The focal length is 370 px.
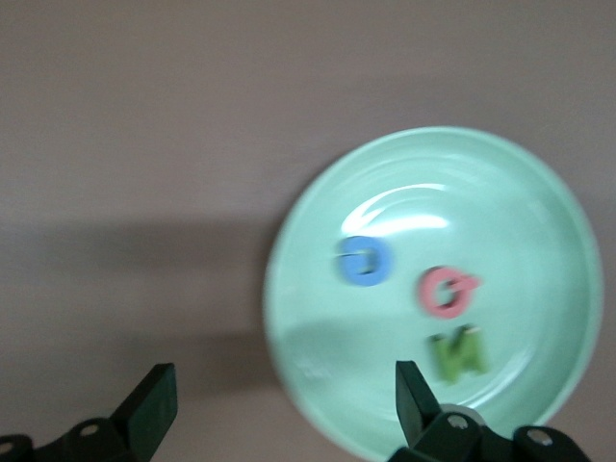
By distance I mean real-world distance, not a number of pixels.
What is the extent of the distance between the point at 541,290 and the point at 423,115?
13.3 centimetres

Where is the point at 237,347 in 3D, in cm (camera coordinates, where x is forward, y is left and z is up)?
(22.5, 4.4, -7.0)

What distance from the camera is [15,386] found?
21.2cm

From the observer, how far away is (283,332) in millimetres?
208

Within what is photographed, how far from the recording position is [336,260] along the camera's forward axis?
222mm

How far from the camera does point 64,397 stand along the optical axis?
0.706 feet

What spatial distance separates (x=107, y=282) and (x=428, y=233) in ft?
0.636

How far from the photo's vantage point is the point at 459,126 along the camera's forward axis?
23.6 cm

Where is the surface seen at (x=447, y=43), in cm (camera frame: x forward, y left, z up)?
(23.5, -8.7, 12.0)

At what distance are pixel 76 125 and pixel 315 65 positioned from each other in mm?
144

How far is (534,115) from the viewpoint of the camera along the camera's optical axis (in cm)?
24.1

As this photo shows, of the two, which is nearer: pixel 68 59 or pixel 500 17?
pixel 68 59

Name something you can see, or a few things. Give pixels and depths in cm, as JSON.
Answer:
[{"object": "pale green round plate", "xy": [520, 250], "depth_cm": 23.2}]

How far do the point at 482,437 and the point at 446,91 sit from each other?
20.2 centimetres

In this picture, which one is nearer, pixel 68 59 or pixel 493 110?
pixel 68 59

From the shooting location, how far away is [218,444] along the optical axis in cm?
22.4

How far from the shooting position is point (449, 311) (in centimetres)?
22.8
